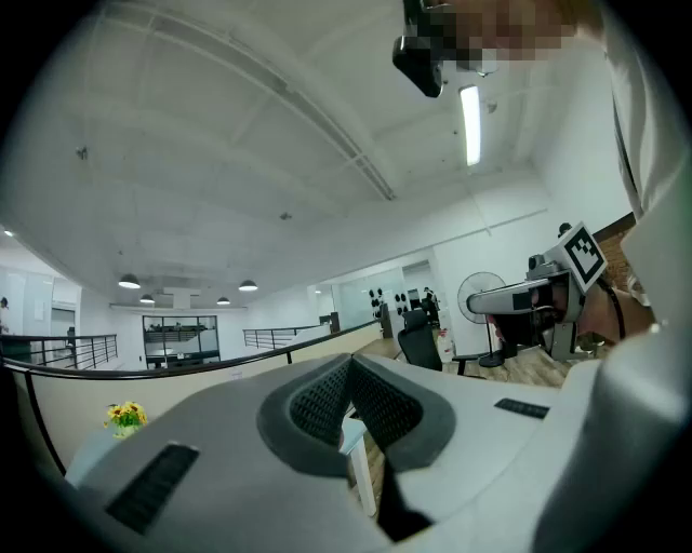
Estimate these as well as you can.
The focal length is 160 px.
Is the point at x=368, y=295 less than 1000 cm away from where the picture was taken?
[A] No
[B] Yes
[B] Yes
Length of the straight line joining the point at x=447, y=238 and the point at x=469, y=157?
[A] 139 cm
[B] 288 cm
[A] 139 cm
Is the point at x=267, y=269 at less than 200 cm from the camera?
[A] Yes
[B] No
[B] No
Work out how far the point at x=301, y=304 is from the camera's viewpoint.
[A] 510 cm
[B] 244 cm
[A] 510 cm
